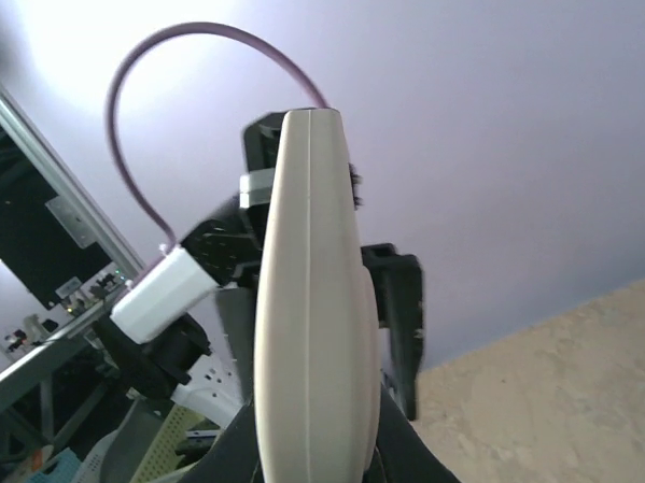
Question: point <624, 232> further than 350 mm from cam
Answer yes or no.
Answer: Yes

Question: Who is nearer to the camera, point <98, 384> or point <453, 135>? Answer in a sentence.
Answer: Checking point <98, 384> against point <453, 135>, the one with less depth is point <453, 135>.

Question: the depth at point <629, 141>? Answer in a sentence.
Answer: The distance between the lens and point <629, 141> is 650 mm.

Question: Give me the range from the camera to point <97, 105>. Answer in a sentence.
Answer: The range from the camera to point <97, 105> is 709 mm.

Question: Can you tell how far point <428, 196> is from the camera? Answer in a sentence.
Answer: The camera is separated from point <428, 196> by 711 mm.

